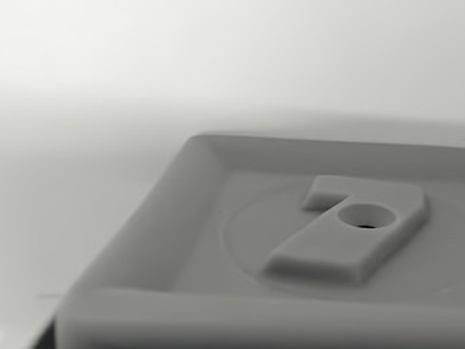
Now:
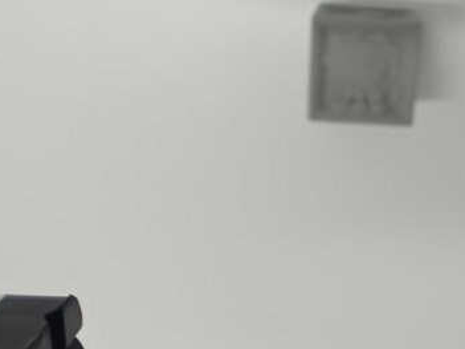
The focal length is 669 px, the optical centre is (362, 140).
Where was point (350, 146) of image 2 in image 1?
out of view
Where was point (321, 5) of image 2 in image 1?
[200, 143]
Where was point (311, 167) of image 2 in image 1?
out of view
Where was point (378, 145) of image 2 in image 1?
out of view
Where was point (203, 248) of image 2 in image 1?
out of view
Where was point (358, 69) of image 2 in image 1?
out of view
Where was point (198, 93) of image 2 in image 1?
out of view
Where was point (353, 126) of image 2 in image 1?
out of view
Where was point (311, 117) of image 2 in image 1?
out of view
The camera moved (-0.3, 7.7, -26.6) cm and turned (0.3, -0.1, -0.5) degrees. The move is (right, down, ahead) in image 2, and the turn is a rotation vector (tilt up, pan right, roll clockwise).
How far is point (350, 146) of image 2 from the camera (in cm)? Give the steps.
Same point in image 1: out of view, so can't triangulate
Depth by eye ≈ 40.1 cm
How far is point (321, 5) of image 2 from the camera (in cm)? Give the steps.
Same point in image 1: (200, 143)
Lens distortion: small
Corrected for the turn = (200, 143) rotated by (-0.3, 0.1, 0.5) degrees = (201, 145)
Shift in y = 145 - 5 = 140 px
Pixels from centre = 145 - 140 = 5 px
Depth = (focal length · move down - pixels from centre · move ahead) / shift = (669 · 7.7 - 5 · (-26.6)) / 140 = (5151.3 - (-133)) / 140 = 5284.3 / 140 = 37.7 cm
